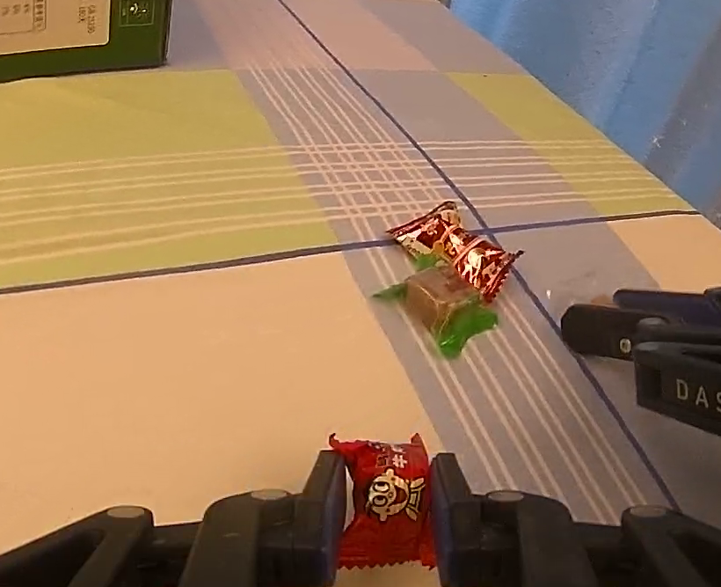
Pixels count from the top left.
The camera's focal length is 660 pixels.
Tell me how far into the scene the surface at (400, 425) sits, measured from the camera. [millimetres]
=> I'd say 208 millimetres.
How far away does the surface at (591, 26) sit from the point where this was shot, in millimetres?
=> The surface at (591, 26) sits about 688 millimetres away.
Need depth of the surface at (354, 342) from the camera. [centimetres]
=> Approximately 23.1 centimetres.
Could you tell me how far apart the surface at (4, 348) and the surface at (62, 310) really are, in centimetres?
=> Roughly 2.6 centimetres.
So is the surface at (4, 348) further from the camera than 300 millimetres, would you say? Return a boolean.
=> false
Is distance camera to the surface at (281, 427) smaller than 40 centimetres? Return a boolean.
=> true
